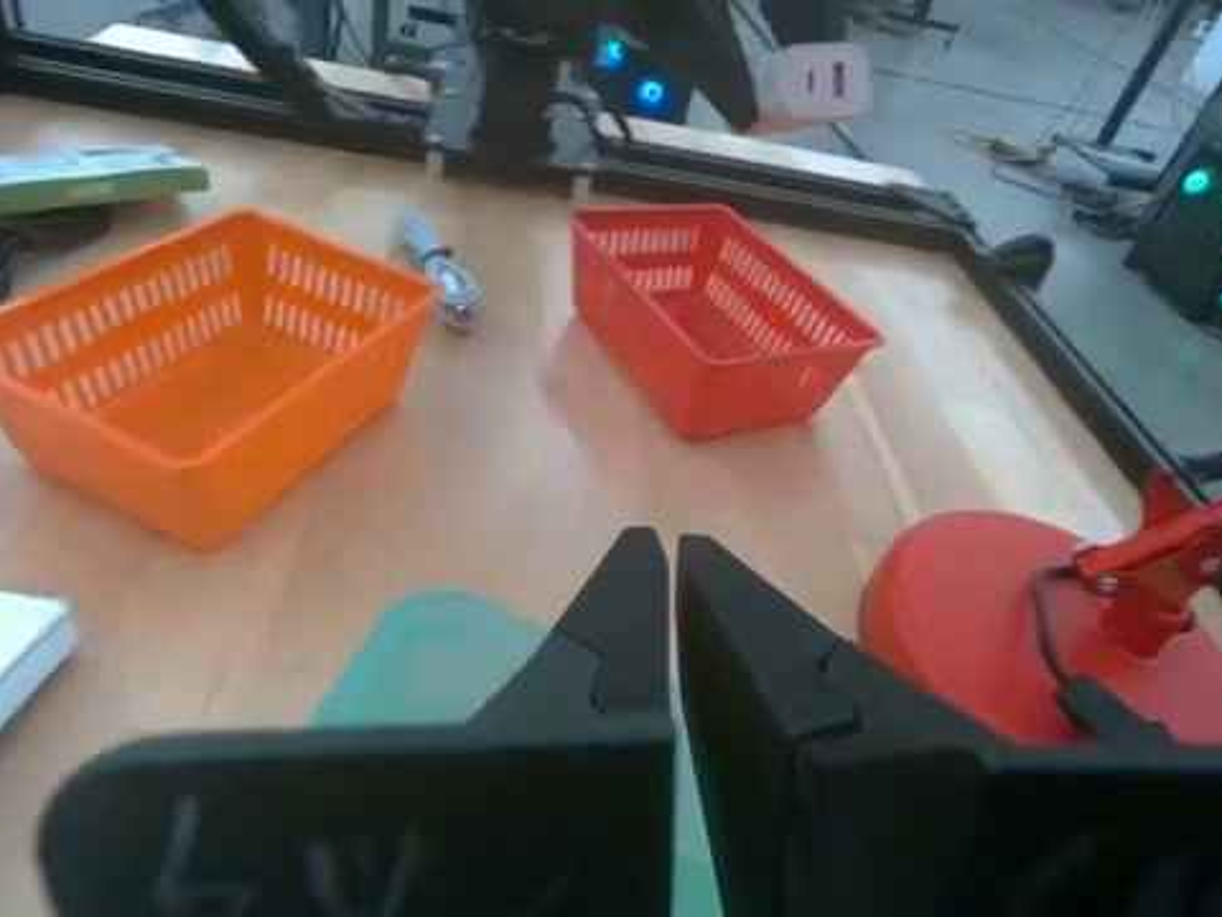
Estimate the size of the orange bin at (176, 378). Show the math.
Physical size ≈ 15.0 cm
Opposite edges: (44, 470), (318, 238)
Size in the image = √((318 − 44)² + (470 − 238)²) = 359 px
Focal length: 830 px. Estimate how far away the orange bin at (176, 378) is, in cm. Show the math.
Distance from the camera = focal length × physical size ÷ size in the image = 830 × 15.0 ÷ 359 = 34.7 cm
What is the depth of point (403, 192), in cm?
57.2
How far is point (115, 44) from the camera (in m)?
0.62
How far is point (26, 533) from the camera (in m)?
0.29
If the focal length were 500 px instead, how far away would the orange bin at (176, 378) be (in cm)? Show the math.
Distance from the camera = focal length × physical size ÷ size in the image = 500 × 15.0 ÷ 359 = 20.9 cm
